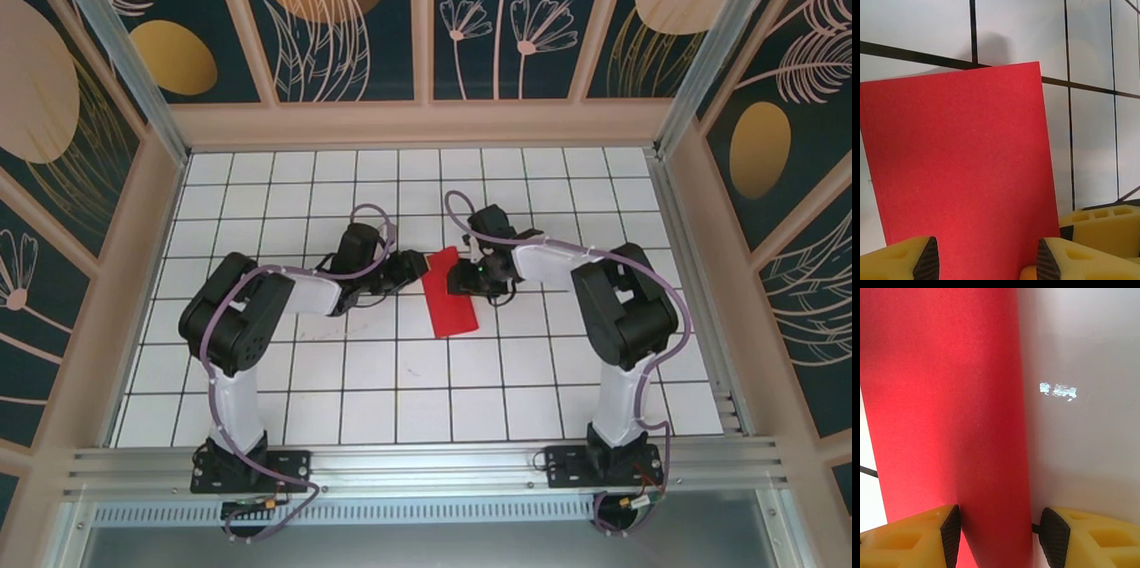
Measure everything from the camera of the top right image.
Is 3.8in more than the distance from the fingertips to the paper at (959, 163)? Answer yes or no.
Yes.
